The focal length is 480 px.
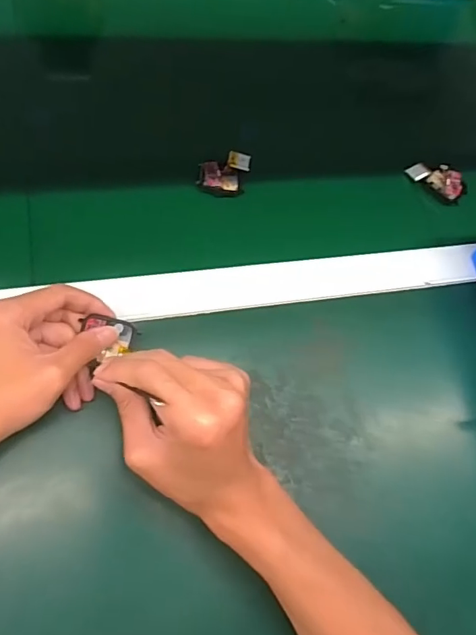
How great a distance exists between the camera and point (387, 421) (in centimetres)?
43.6

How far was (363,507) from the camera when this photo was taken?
16.12 inches

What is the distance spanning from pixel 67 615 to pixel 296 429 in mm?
214

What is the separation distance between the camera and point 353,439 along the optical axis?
1.380 ft

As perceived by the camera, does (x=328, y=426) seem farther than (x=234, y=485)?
Yes

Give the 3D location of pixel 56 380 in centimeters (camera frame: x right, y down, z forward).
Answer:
(-12.4, 4.2, 32.2)

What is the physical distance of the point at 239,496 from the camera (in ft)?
1.07

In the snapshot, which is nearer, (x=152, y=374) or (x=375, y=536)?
(x=152, y=374)

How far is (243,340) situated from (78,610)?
0.769 feet

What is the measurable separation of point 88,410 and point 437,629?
31.4 cm

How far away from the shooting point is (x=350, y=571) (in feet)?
1.13

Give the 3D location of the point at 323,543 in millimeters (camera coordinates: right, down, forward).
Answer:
(56, 152, 345)

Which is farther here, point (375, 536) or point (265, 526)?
point (375, 536)

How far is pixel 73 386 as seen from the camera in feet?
1.18

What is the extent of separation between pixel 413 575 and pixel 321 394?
0.15m

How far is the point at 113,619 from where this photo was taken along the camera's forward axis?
35.4cm

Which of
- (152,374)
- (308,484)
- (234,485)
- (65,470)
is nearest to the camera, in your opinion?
(152,374)

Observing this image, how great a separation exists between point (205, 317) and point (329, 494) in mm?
176

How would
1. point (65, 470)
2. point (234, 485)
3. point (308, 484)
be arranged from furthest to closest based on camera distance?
point (308, 484), point (65, 470), point (234, 485)

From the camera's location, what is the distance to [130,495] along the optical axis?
37.7 centimetres

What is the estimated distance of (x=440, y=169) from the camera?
1.778ft

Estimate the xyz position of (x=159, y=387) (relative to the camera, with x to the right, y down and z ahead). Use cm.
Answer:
(-4.8, 4.1, 29.0)

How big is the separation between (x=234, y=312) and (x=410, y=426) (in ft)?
0.60
